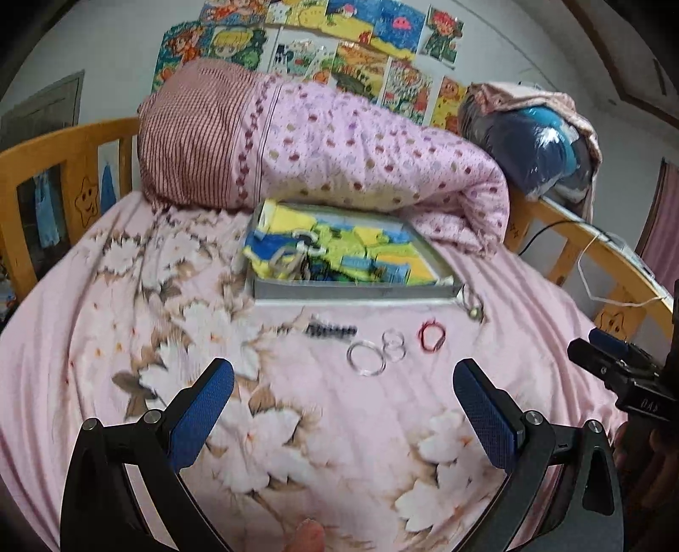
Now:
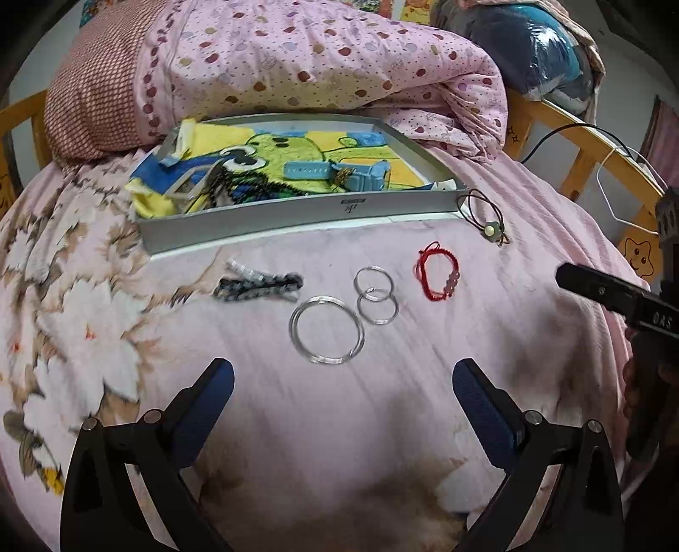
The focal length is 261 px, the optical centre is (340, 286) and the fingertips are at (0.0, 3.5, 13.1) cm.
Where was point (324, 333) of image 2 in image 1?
[365, 360]
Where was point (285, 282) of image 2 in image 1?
[347, 330]
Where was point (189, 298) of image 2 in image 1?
[290, 331]
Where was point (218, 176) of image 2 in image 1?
[304, 260]
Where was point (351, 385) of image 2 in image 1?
[377, 386]
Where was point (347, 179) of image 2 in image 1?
[382, 275]
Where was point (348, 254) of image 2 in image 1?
[379, 322]
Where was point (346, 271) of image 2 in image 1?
[377, 331]
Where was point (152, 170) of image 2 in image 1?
[253, 240]
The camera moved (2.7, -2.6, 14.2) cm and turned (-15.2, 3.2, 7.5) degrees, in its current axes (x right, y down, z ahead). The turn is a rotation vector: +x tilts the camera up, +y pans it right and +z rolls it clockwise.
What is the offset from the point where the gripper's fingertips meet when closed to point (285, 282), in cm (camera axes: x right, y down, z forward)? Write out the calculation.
In image 1: (347, 330)
Lens distortion: small
Without the rotation = (347, 330) rotated by (15.2, -3.2, -7.5) degrees = (333, 260)
Parallax in x = 333 - 285 = 48 px
Pixels from centre = 333 - 340 = -7 px
Depth = (focal length × move right - pixels from centre × move ahead) / parallax = (261 × 2.7 - (-7) × 14.2) / 48 = (704.7 - (-99.4)) / 48 = 804.1 / 48 = 16.8 cm
Right of the camera = (x - centre x) × depth / focal length = (285 - 340) × 16.8 / 261 = -3.5 cm
Down from the camera = (y - centre y) × depth / focal length = (282 - 286) × 16.8 / 261 = -0.3 cm
Offset = (right, down, depth) - fingertips = (-3.5, -0.3, 16.8) - (0.0, 3.5, 13.1) = (-3.5, -3.8, 3.7) cm
Between the fingers? no
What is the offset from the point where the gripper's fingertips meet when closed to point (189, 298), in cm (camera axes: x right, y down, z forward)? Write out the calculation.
In image 1: (290, 331)
Lens distortion: too large to triangulate
Estimated depth ≈ 15.1 cm
Right of the camera ≈ -9.9 cm
Down from the camera ≈ 0.8 cm
Offset = (right, down, depth) - fingertips = (-9.9, 0.8, 15.1) - (0.0, 3.5, 13.1) = (-9.9, -2.7, 2.0) cm
Between the fingers? no
